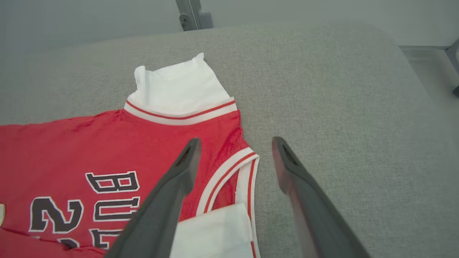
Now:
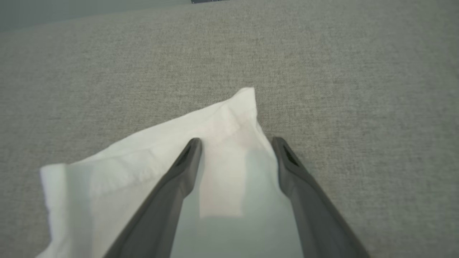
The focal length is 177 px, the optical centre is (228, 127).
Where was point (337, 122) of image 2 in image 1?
[238, 61]
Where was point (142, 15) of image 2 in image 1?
[162, 34]
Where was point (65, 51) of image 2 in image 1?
[128, 49]
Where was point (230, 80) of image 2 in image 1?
[199, 52]
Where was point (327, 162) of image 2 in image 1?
[233, 72]
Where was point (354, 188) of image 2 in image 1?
[242, 79]
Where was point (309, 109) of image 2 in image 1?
[228, 58]
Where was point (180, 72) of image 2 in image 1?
[179, 51]
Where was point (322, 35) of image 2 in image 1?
[237, 35]
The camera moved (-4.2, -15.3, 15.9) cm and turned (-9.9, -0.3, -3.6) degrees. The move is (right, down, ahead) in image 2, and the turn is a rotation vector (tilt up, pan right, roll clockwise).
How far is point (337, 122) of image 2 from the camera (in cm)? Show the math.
In image 1: (238, 61)
Lens distortion: small
Without the rotation = (238, 61) rotated by (9.9, 0.3, 3.6) degrees = (245, 24)
Shift in y = 24 - 122 = -98 px
Pixels from centre = 24 - 127 = -103 px
Depth = (focal length · move down - pixels from centre · move ahead) / shift = (177 · (-15.3) - (-103) · 15.9) / (-98) = (-2708.1 - (-1637.7)) / (-98) = -1070.4 / (-98) = 10.9 cm
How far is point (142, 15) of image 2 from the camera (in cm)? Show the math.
In image 1: (162, 34)
Lens distortion: small
Without the rotation = (162, 34) rotated by (9.9, 0.3, 3.6) degrees = (163, -14)
Shift in y = -14 - 15 = -29 px
Pixels from centre = -14 - 127 = -141 px
Depth = (focal length · move down - pixels from centre · move ahead) / shift = (177 · (-15.3) - (-141) · 15.9) / (-29) = (-2708.1 - (-2241.9)) / (-29) = -466.2 / (-29) = 16.1 cm
